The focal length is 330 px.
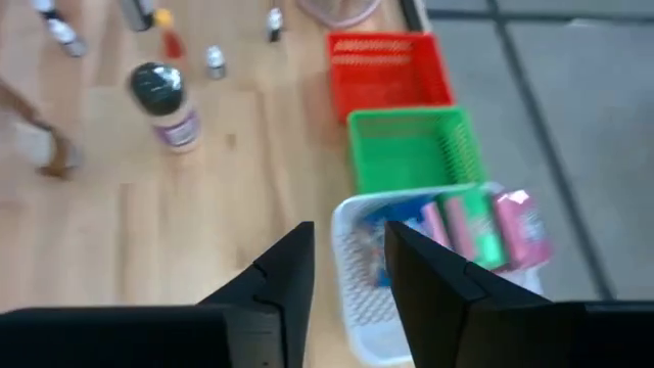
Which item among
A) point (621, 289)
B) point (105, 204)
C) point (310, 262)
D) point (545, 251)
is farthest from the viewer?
point (621, 289)

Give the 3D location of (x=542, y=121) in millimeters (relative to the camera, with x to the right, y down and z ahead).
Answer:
(1022, -295, 1552)

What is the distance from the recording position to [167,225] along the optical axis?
363 millimetres

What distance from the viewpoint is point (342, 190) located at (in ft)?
1.354

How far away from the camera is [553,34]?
1.757 meters

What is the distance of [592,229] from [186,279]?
5.503 ft

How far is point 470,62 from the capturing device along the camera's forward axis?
1582 mm

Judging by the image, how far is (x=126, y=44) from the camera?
1.382 ft

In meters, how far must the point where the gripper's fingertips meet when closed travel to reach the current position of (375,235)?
0.216

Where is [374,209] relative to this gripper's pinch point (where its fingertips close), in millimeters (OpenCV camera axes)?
(38, 7, 222)

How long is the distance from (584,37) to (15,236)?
7.929 ft

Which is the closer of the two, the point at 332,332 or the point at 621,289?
the point at 332,332

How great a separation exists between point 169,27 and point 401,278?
0.422 metres

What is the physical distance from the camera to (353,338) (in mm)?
333

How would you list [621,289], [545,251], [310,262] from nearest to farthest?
[310,262]
[545,251]
[621,289]

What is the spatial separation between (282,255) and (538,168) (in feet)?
5.524

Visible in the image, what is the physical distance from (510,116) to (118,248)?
164.1 centimetres

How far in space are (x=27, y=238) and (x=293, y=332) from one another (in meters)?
0.396

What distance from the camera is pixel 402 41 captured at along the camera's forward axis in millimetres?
454

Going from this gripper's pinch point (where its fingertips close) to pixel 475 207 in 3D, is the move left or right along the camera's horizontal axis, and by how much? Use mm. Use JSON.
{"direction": "right", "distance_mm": 123}

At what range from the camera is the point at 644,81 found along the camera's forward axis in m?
1.761

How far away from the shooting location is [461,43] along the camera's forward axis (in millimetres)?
1611

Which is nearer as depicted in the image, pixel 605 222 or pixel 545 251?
pixel 545 251

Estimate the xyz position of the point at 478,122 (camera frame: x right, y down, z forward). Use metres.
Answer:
(0.686, -0.276, 1.481)

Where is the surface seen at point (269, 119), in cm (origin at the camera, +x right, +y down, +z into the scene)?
(-7.2, -8.3, 42.5)

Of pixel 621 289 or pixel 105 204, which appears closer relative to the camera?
pixel 105 204

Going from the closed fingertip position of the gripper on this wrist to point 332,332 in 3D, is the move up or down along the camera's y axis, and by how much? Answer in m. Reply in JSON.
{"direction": "down", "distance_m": 0.143}
